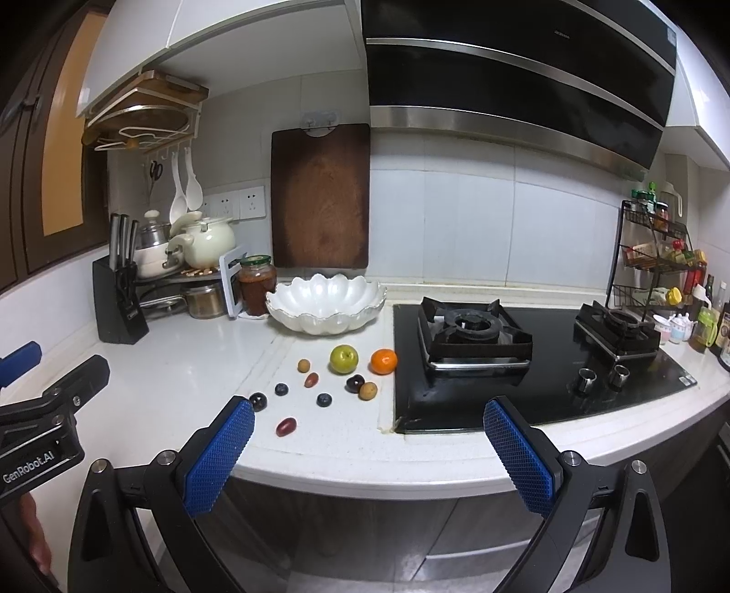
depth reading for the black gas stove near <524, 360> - 46.2 cm
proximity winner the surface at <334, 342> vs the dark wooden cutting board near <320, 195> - The surface at <334, 342>
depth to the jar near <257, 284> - 65.1 cm
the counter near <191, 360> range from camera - 49.5 cm
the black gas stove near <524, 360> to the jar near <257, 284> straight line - 61.3 cm
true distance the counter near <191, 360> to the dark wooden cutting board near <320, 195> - 50.3 cm
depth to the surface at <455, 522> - 34.4 cm
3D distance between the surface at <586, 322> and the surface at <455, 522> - 56.9 cm
